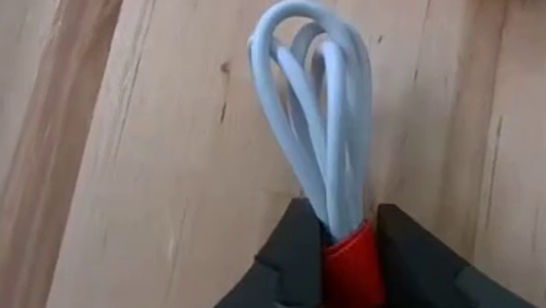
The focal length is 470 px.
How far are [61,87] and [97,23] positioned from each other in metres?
0.018

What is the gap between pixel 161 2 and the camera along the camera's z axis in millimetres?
117

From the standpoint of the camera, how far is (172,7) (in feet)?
0.384

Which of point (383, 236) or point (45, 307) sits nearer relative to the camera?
point (383, 236)

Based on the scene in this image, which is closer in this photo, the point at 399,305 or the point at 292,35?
the point at 399,305

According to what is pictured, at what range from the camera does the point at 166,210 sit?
0.369 feet

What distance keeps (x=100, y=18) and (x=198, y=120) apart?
36mm

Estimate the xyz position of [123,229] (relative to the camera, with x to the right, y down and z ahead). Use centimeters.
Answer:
(-3.5, 1.8, 11.3)

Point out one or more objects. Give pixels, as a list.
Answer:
- red band (353, 274)

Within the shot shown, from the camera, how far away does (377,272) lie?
0.089 metres

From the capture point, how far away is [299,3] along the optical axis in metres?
0.099

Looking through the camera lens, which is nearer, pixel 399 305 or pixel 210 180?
pixel 399 305

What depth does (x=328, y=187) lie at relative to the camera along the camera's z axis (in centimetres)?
9.1

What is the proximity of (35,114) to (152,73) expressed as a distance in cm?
3.0

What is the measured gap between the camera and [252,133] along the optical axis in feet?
0.366

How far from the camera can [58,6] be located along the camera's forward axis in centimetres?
12.0

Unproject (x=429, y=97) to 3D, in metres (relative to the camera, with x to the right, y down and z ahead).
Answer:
(0.037, -0.013, 0.107)

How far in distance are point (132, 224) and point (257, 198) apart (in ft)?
0.099
